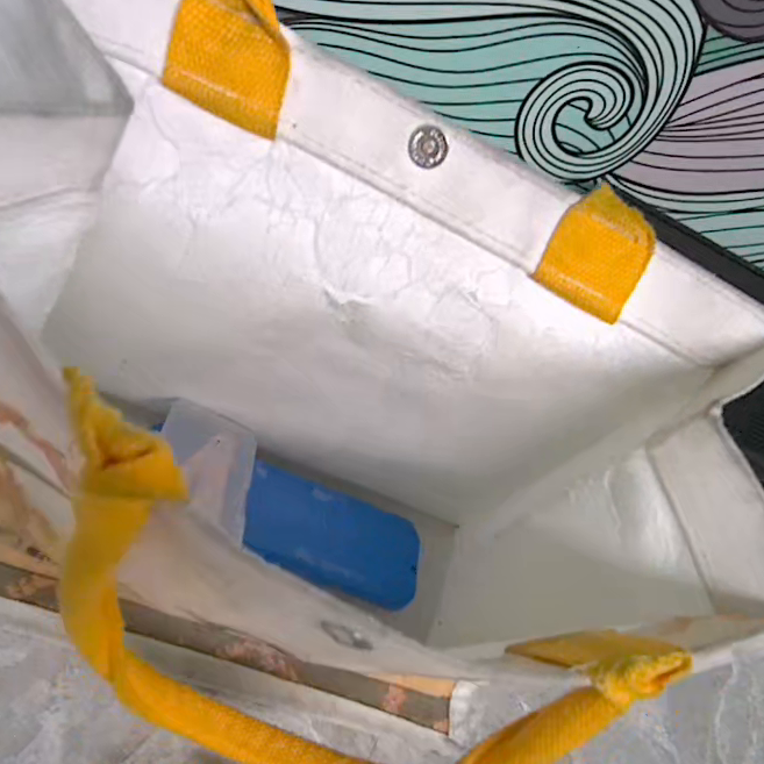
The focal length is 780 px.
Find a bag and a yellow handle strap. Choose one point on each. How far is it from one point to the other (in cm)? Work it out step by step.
Bag: at (157, 200), depth ≈ 26.5 cm
Yellow handle strap: at (227, 70), depth ≈ 25.0 cm
Difference across the image ≈ 4.3 cm
Depth difference = 26.5 - 25.0 = 1.5 cm
Total distance = √(difference across the image² + depth difference²) = √(4.3² + 1.5²) = 4.6 cm
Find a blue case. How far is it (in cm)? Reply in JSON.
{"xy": [335, 540], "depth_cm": 40.4}
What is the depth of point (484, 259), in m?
0.284
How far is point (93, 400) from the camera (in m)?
0.158
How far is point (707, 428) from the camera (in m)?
0.264
